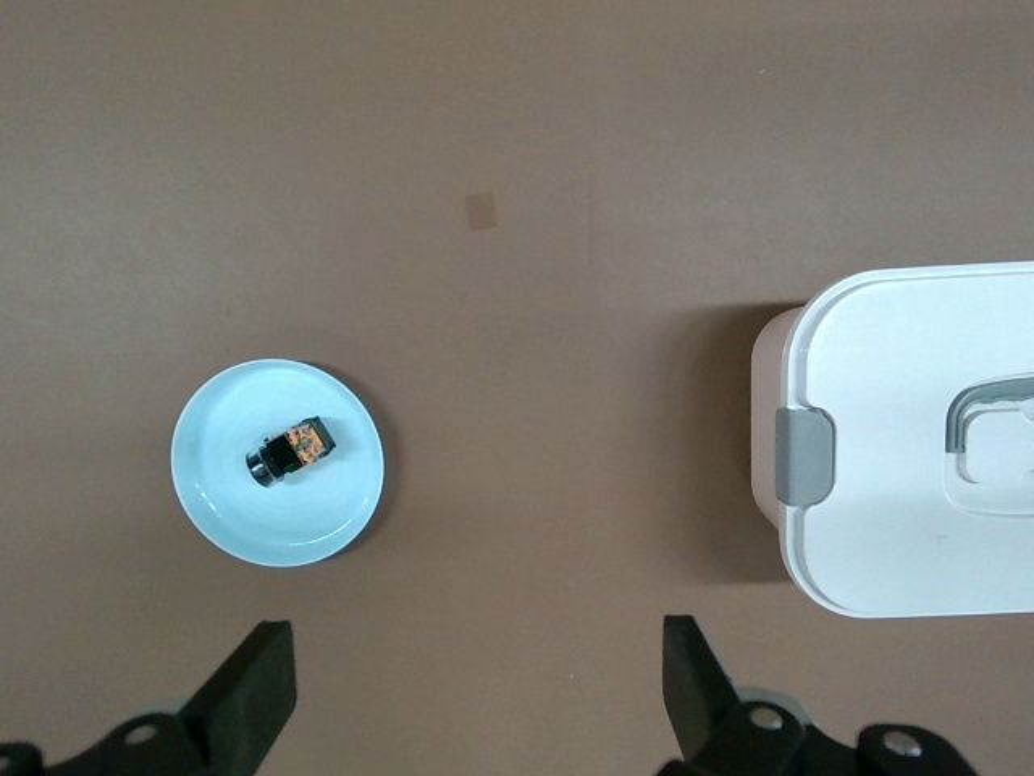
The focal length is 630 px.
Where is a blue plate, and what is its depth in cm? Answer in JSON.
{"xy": [296, 521], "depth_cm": 56.7}
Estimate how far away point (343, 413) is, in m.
0.553
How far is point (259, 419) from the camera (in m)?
0.556
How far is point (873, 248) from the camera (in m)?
0.540
